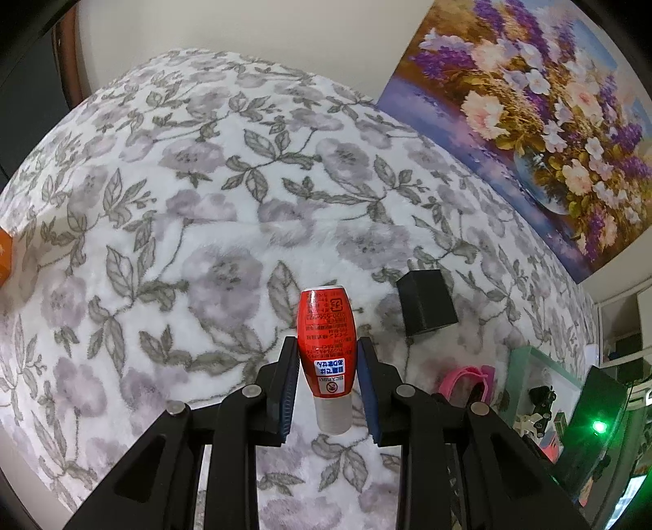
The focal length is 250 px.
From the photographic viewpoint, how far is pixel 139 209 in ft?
0.584

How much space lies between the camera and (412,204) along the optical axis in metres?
0.261

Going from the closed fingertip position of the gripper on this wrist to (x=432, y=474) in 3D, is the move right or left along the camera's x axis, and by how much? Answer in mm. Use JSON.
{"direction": "right", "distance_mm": 26}

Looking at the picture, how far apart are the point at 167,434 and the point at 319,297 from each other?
0.269ft

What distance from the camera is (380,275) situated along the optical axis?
21.9cm

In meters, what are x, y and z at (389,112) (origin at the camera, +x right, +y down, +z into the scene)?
(0.103, -0.267, 0.325)

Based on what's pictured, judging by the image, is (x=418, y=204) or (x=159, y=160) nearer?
(x=159, y=160)

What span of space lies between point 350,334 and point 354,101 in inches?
14.49

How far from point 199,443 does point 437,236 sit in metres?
0.258

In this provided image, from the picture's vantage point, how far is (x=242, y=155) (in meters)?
0.226

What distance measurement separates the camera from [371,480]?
0.154 m

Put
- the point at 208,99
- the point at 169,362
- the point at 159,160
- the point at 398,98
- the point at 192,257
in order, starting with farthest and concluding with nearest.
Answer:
the point at 398,98
the point at 208,99
the point at 159,160
the point at 192,257
the point at 169,362

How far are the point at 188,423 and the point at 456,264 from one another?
0.896 feet

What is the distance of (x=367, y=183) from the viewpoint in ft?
0.832

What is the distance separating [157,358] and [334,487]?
0.166 meters

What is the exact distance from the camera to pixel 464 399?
199 millimetres

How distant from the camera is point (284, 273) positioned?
0.639 ft

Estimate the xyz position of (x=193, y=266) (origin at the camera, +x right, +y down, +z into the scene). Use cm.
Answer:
(-10.2, -1.0, 17.6)

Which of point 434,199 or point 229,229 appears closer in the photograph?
point 229,229

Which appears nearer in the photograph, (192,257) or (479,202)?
(192,257)

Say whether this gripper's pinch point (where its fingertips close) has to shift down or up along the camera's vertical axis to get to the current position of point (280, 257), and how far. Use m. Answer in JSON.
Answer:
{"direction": "up", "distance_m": 0.052}

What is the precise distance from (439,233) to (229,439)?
0.840ft

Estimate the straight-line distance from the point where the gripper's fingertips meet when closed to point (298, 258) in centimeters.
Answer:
9.0

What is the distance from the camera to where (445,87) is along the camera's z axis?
10.00 inches

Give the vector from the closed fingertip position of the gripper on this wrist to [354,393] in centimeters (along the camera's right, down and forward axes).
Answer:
(2.3, 5.2, 4.8)

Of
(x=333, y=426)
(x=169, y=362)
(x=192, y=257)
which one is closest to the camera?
(x=333, y=426)

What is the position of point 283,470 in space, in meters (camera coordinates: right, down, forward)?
(-0.031, 0.140, 0.143)
